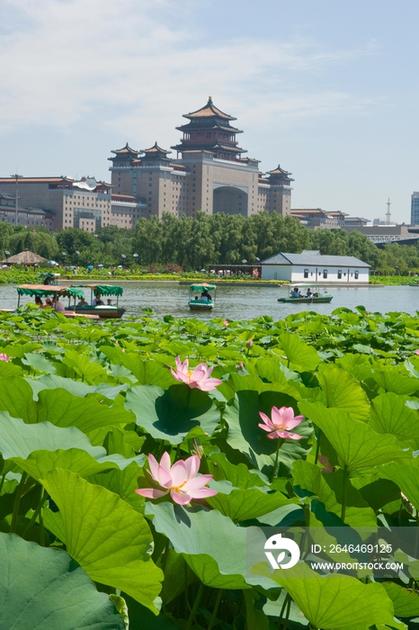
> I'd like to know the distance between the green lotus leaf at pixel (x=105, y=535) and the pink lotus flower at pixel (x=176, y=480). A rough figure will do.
25 centimeters.
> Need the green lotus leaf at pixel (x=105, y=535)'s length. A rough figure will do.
47 centimeters.
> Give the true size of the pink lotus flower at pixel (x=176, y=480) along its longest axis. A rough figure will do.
20 centimeters.
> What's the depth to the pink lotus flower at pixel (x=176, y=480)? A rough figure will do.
285 centimeters.
